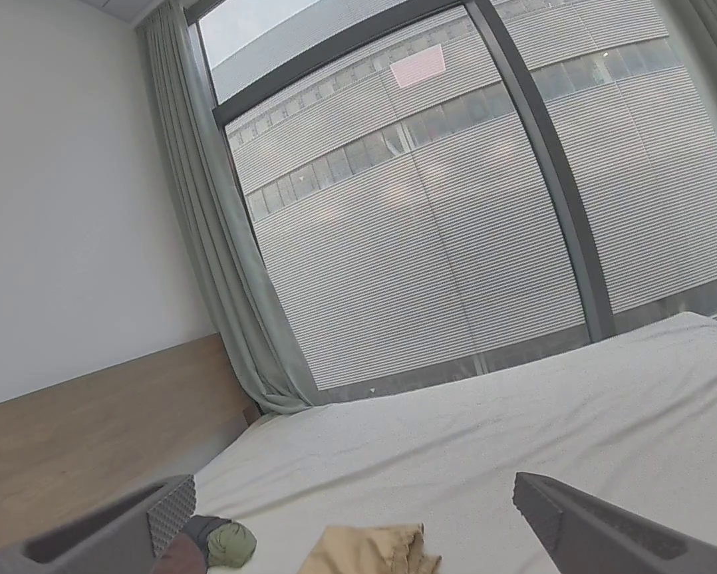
viewer distance to pixel (569, 231): 1.2 meters.
pixel (337, 370) distance from viewpoint: 1.6 meters.
pixel (149, 350) to pixel (511, 56) straight line: 1.9 meters.
pixel (149, 350) range from camera: 1.2 meters.
closer to viewer pixel (165, 12) vs pixel (509, 272): Pixel (509, 272).
depth to pixel (511, 56): 1.2 meters.
